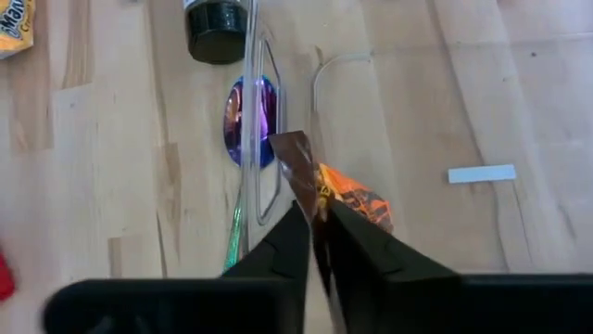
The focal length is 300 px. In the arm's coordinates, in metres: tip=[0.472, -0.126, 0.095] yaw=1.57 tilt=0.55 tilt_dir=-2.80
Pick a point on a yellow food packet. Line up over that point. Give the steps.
Yellow food packet: pixel (19, 31)
Where the gripper would land: (324, 216)
Offset right in the image ≈ -0.248 m
Offset up in the image ≈ 0.144 m
Image right, in the arm's axes = (cos(yaw), sin(yaw)) = (cos(1.57), sin(1.57)) = (0.001, 1.000)
Image up, in the arm's axes = (-sin(yaw), cos(yaw)) = (-1.000, 0.001)
Move = offset right × image right + offset up × image up = -0.248 × (0.001, 1.000) + 0.144 × (-1.000, 0.001) = (-0.144, -0.248) m
Goal = tip + move = (0.472, -0.126) + (-0.144, -0.248) = (0.328, -0.374) m
Distance to move = √((-0.144)² + (-0.248)²) = 0.287 m
Lined up to begin with (within 0.02 m)? 0.287 ≥ 0.02, so no
